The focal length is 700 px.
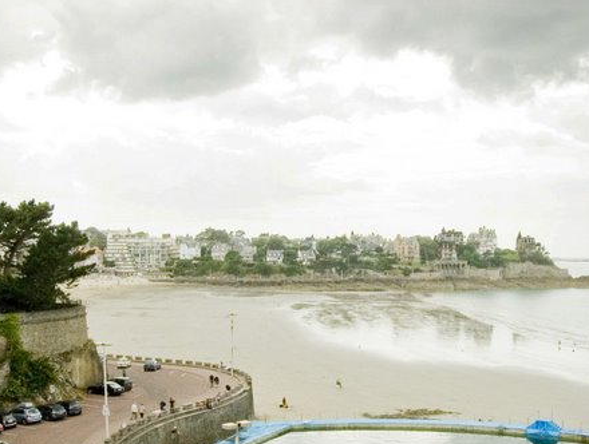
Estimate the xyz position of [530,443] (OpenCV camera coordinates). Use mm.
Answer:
(14814, 14038, 43318)

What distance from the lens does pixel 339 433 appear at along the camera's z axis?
4519 centimetres

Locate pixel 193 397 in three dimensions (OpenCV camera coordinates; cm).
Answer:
(-694, 1209, 4643)

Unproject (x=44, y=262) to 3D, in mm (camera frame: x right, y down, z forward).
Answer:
(-17427, 2987, 48303)

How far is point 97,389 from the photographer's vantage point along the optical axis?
4956cm

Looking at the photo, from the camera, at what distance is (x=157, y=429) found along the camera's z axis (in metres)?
37.5

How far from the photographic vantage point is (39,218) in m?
49.8

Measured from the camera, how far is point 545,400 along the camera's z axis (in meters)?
55.6

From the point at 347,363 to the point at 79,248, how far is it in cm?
2996

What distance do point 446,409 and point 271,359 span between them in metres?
24.4

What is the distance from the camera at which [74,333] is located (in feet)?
165

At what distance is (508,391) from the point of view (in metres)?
58.4

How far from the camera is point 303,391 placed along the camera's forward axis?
188ft

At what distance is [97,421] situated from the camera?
130 feet
